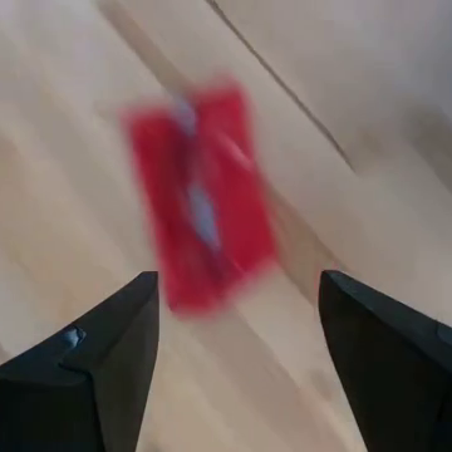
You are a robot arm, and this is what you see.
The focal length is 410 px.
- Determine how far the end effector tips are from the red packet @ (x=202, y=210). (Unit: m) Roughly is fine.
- 0.10 meters.
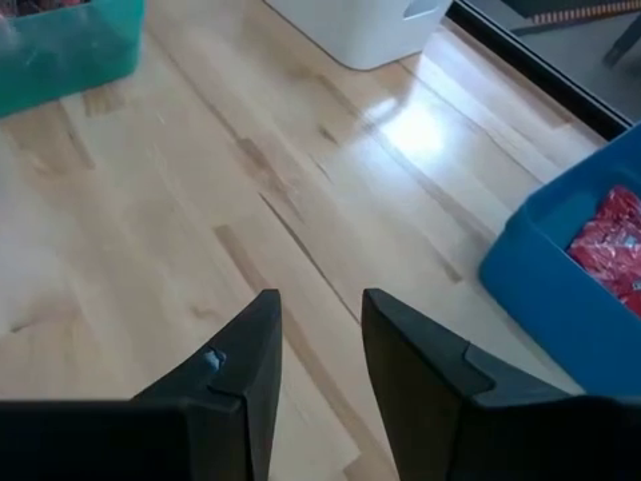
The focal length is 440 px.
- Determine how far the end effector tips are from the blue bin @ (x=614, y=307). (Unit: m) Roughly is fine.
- 0.19 meters.
